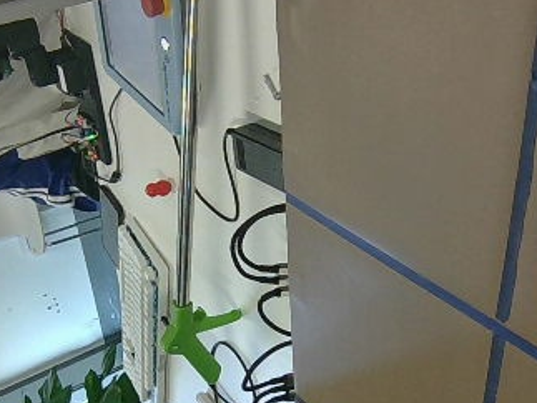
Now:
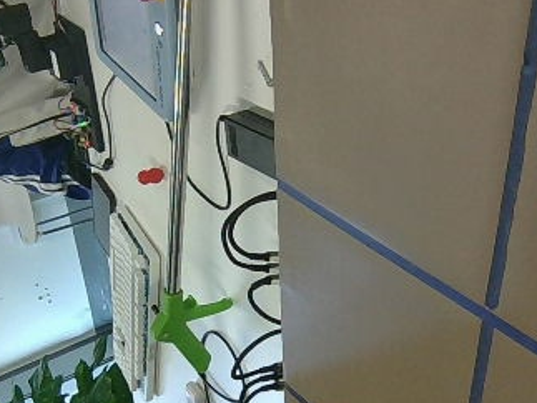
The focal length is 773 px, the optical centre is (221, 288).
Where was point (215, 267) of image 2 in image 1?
[224, 279]
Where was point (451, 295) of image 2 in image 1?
[462, 308]
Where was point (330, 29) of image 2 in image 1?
[336, 44]
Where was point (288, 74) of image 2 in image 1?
[295, 88]
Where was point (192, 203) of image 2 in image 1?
[200, 216]
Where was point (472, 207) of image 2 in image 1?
[482, 220]
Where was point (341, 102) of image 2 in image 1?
[349, 117]
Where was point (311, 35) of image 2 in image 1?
[318, 51]
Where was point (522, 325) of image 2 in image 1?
[534, 338]
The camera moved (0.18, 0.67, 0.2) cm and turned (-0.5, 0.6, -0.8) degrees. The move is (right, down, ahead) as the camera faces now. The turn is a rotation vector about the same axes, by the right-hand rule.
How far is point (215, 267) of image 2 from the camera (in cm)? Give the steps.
Match in image 1: (224, 279)
Lens distortion: small
Without the rotation = (224, 279) rotated by (0.5, -0.6, 0.8) degrees = (216, 272)
Parallax in y = 272 - 267 = 5 px, too small to triangulate
Estimated depth ≈ 102.4 cm
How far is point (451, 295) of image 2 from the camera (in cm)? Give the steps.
Match in image 1: (462, 308)
Lens distortion: small
Without the rotation = (462, 308) rotated by (0.5, -0.6, 0.8) degrees = (453, 304)
Parallax in y = 304 - 295 = 9 px, too small to triangulate
Estimated depth ≈ 53.7 cm
